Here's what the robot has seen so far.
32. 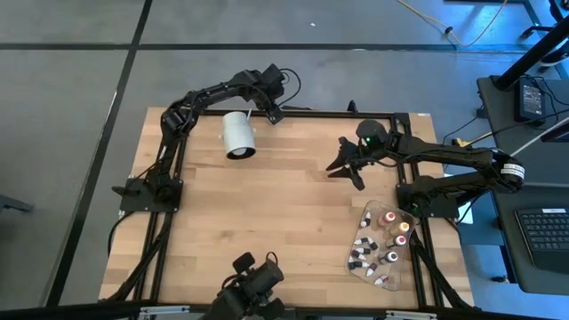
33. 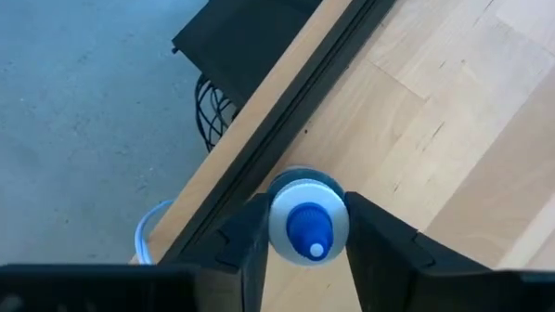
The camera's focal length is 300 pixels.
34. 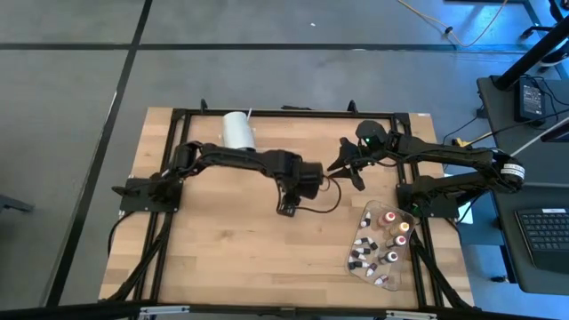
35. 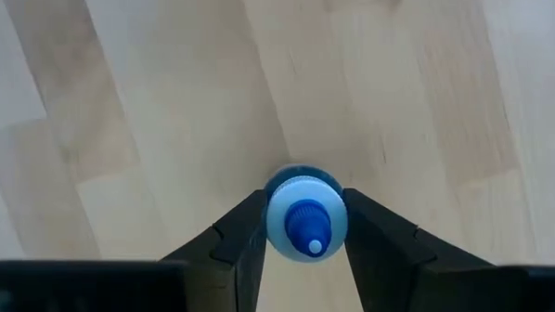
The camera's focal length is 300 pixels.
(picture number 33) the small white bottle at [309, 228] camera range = 8.5 cm
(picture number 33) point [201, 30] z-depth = 54.4 cm
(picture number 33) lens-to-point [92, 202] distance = 105.2 cm
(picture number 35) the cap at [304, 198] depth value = 9.4 cm
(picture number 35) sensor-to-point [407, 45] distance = 18.7 cm
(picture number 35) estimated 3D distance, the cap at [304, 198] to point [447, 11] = 16.9 cm
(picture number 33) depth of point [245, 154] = 19.1 cm
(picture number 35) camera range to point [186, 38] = 18.7 cm
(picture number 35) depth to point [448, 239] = 19.8 cm
